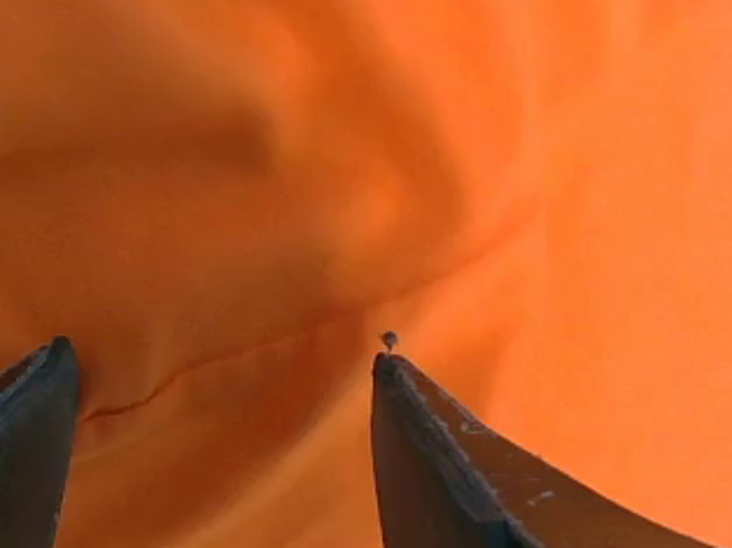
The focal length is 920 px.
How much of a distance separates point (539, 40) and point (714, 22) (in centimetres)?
4.4

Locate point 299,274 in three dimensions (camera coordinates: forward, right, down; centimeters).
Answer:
(16.9, -1.3, 0.0)

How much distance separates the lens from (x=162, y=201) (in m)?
0.157

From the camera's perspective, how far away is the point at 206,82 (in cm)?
15.2

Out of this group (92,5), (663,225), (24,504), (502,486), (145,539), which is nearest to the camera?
(502,486)

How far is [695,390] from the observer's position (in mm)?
227

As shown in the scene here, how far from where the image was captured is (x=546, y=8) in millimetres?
181

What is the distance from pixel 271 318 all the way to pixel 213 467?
3.1 centimetres

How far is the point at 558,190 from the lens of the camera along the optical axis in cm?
19.4

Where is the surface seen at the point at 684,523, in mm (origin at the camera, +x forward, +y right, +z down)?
(237, 78, 62)

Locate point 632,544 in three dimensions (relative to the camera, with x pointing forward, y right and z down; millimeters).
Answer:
(78, 22, 22)

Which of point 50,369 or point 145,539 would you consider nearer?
point 50,369

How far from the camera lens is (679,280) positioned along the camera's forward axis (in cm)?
21.5

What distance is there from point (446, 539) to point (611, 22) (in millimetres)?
128

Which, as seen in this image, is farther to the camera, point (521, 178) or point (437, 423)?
point (521, 178)

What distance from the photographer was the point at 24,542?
115 millimetres

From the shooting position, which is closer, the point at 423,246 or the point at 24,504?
the point at 24,504

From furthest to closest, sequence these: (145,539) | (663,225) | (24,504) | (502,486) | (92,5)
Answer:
(663,225) > (145,539) > (92,5) > (24,504) > (502,486)

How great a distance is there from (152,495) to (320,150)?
0.238 feet

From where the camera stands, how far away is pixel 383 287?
17.8 centimetres

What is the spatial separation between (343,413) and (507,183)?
55 mm

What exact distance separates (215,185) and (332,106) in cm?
2.6

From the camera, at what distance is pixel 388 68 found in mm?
166
